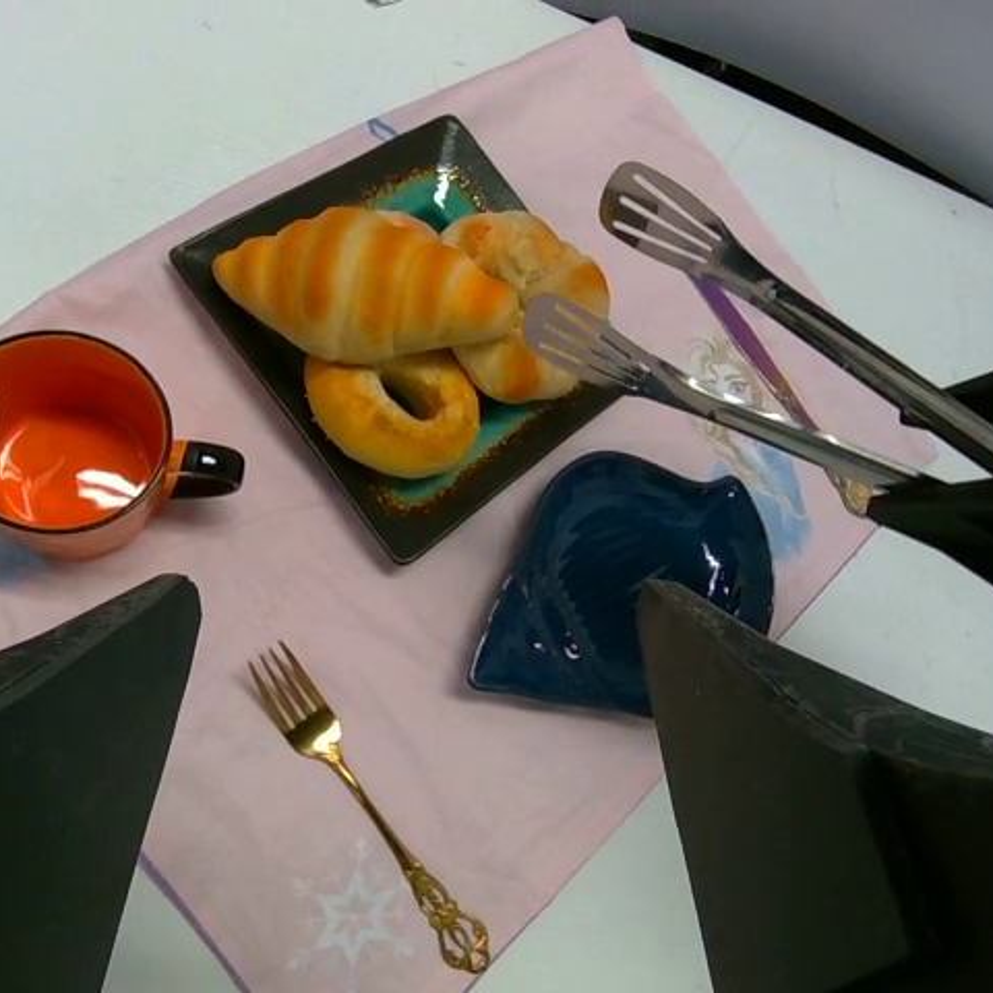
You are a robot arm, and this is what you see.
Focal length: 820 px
Relative to the gripper, is the bread seen at (360, 288) on the left?
=> Yes.
Please report the distance between the fingertips and the dark square plate seen at (433, 174). I need it in centimeters.
=> 40.0
Is the orange cup seen at (56, 443) less than 40 centimetres from the gripper's fingertips?
=> Yes.
Find: distance between gripper tips and the blue shell-shaped dish seen at (621, 522). I need it in centimeters.
=> 34.7
how much further forward from the fingertips to the bread seen at (360, 288)
I need it in centimeters.
=> 23.8
